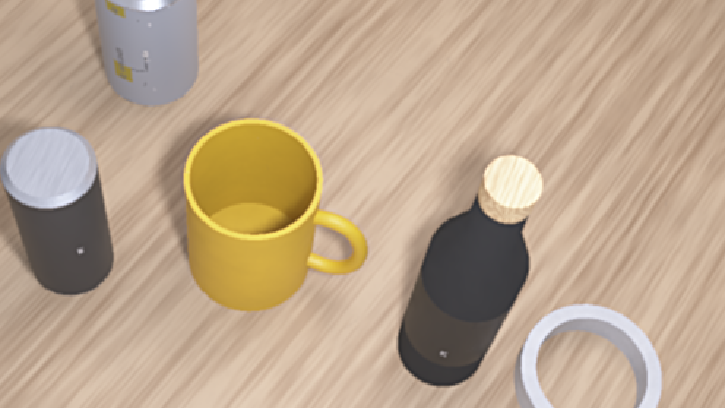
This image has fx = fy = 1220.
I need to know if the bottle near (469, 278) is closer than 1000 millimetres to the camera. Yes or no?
yes
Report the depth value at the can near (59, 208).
approx. 694 millimetres
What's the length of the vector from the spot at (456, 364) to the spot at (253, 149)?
approx. 188 millimetres
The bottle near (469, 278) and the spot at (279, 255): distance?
approx. 134 millimetres
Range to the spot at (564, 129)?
approx. 906 millimetres
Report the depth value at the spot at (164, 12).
approx. 781 millimetres
